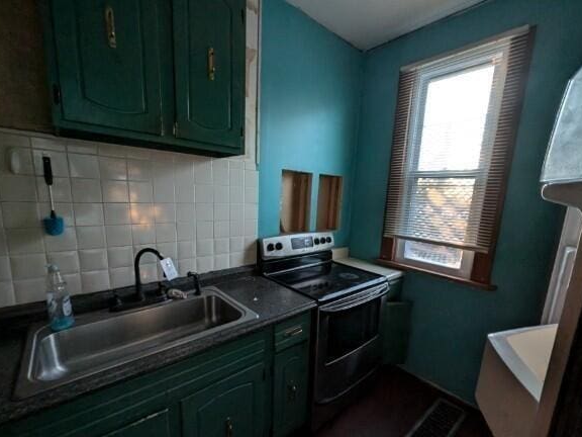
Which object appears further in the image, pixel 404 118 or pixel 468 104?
pixel 404 118

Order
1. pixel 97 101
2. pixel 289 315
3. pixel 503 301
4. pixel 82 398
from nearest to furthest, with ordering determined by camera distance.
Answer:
1. pixel 82 398
2. pixel 97 101
3. pixel 289 315
4. pixel 503 301

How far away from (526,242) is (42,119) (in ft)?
8.35

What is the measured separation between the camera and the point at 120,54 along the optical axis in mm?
947

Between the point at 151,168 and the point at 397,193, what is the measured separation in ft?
5.83

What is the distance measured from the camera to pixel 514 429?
0.61 m

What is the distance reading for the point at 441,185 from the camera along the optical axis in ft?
5.74

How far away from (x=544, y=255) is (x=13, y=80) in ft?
8.78

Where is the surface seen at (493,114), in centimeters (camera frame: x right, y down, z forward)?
(130, -66, 149)

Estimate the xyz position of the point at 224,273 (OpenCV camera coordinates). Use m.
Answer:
(-0.43, 0.36, 1.60)

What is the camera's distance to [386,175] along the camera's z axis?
2072mm

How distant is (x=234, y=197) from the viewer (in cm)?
161

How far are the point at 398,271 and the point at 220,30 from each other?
1989 millimetres

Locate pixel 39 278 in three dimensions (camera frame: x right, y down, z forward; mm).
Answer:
(-1089, 262, 1099)

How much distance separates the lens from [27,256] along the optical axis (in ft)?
3.50

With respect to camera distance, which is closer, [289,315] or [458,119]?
[289,315]

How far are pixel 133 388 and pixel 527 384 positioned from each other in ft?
3.89

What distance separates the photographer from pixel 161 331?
4.25 feet

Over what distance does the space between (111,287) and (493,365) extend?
1.65 metres

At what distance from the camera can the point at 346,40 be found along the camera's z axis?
6.61 ft

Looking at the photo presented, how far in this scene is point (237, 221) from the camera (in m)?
1.64

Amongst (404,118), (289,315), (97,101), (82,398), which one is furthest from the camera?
(404,118)
